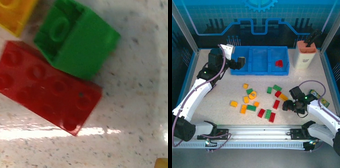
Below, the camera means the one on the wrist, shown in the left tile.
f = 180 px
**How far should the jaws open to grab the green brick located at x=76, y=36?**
41 mm

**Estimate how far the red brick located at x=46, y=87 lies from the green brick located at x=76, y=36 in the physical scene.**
33 mm

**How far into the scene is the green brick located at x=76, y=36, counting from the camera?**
88 mm

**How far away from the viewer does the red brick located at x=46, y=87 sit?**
104 mm

